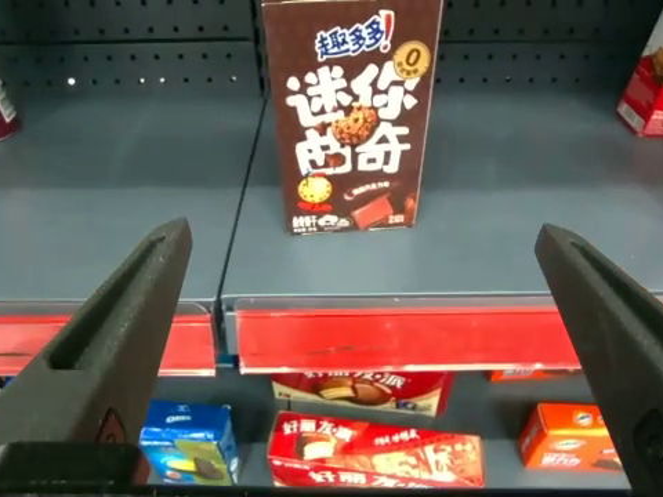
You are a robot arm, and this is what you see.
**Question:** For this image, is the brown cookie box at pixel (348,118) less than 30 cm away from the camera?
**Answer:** Yes

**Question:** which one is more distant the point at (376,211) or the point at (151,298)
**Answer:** The point at (376,211)

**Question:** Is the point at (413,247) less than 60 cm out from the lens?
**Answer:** Yes

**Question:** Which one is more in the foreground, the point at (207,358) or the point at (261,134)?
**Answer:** The point at (207,358)

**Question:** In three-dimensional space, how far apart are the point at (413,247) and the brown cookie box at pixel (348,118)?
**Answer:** Approximately 9.6 cm

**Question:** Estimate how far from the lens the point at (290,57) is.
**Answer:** Approximately 22.7 cm

